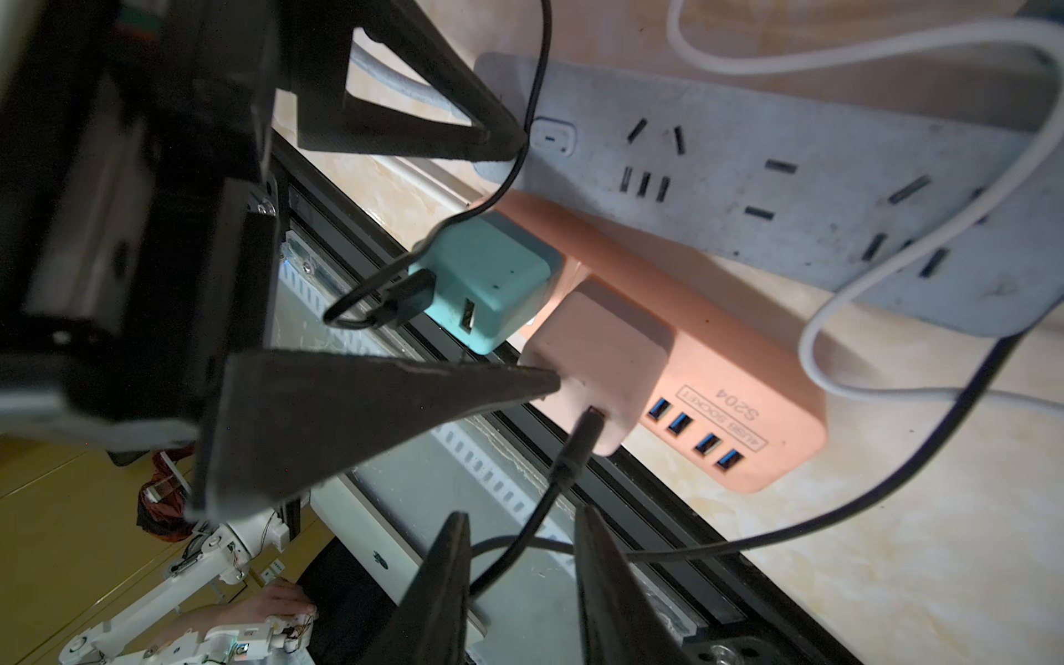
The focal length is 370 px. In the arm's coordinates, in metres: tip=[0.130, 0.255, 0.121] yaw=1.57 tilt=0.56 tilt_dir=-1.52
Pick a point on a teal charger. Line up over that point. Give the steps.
Teal charger: pixel (496, 269)
Where the gripper would land: (530, 524)
Offset right in the image ≈ -0.041 m
Offset up in the image ≈ 0.044 m
Image right, in the arm's axes = (cos(yaw), sin(yaw)) = (cos(1.57), sin(1.57)) = (0.001, 1.000)
Image up, in the arm's axes = (-sin(yaw), cos(yaw)) = (-1.000, 0.001)
Move = offset right × image right + offset up × image up = -0.041 × (0.001, 1.000) + 0.044 × (-1.000, 0.001) = (-0.044, -0.041) m
Target = tip + move = (0.130, 0.255) + (-0.044, -0.041) = (0.086, 0.214) m
Length of the move = √((-0.044)² + (-0.041)²) = 0.060 m
Lined up to begin with (within 0.02 m)? 0.060 ≥ 0.02, so no
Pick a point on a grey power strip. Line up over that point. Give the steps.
Grey power strip: pixel (792, 185)
Where the gripper would land: (530, 524)
Offset right in the image ≈ 0.038 m
Offset up in the image ≈ 0.072 m
Image right, in the arm's axes = (cos(yaw), sin(yaw)) = (cos(1.57), sin(1.57)) = (0.001, 1.000)
Image up, in the arm's axes = (-sin(yaw), cos(yaw)) = (-1.000, 0.001)
Move = offset right × image right + offset up × image up = 0.038 × (0.001, 1.000) + 0.072 × (-1.000, 0.001) = (-0.072, 0.038) m
Target = tip + move = (0.130, 0.255) + (-0.072, 0.038) = (0.058, 0.293) m
Length of the move = √((-0.072)² + 0.038²) = 0.081 m
Lined up to begin with (within 0.02 m)? 0.081 ≥ 0.02, so no
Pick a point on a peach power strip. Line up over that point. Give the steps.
Peach power strip: pixel (737, 405)
Where the gripper would land: (530, 524)
Offset right in the image ≈ 0.041 m
Offset up in the image ≈ -0.001 m
Image right, in the arm's axes = (cos(yaw), sin(yaw)) = (cos(1.57), sin(1.57)) = (0.001, 1.000)
Image up, in the arm's axes = (-sin(yaw), cos(yaw)) = (-1.000, 0.001)
Move = offset right × image right + offset up × image up = 0.041 × (0.001, 1.000) + (-0.001) × (-1.000, 0.001) = (0.001, 0.041) m
Target = tip + move = (0.130, 0.255) + (0.001, 0.041) = (0.131, 0.296) m
Length of the move = √(0.001² + 0.041²) = 0.041 m
Lined up to begin with (within 0.02 m)? 0.041 ≥ 0.02, so no
